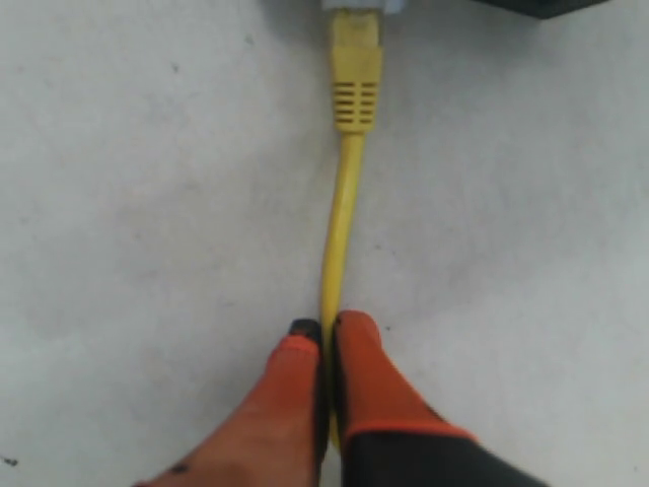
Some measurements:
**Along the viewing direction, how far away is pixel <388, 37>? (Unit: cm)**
Somewhere near 13 centimetres.

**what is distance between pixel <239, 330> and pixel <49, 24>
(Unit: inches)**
I'd say 3 inches.

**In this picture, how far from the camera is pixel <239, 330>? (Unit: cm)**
It's 14 centimetres away.

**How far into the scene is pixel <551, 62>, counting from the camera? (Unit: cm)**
14 centimetres, roughly.

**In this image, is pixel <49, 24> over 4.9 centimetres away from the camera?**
yes

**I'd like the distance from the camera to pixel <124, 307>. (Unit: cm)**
Approximately 13 centimetres.

